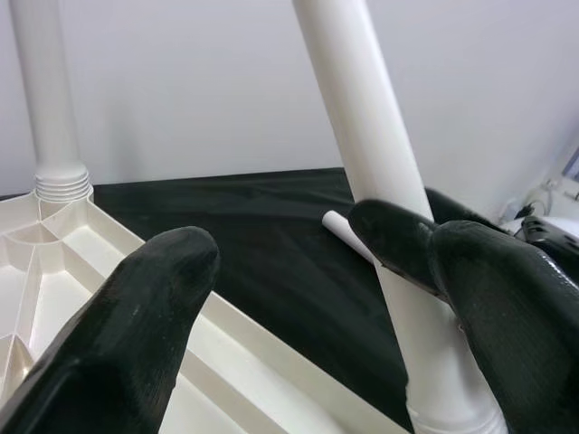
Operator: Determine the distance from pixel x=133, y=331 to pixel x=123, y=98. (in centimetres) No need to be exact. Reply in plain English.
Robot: Between pixel x=133, y=331 and pixel x=123, y=98, the distance is 43 cm.
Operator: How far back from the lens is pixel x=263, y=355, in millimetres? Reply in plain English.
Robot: The z-distance from the camera to pixel x=263, y=355 is 284 mm.
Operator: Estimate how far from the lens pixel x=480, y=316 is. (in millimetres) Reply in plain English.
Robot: Relative to the camera, pixel x=480, y=316 sits at a depth of 79 mm.
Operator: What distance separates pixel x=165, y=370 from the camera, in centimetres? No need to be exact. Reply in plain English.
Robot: The distance between the lens and pixel x=165, y=370 is 7 cm.
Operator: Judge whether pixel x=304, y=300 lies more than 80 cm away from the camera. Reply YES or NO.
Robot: NO.
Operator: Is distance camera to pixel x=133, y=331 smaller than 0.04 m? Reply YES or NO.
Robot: NO.
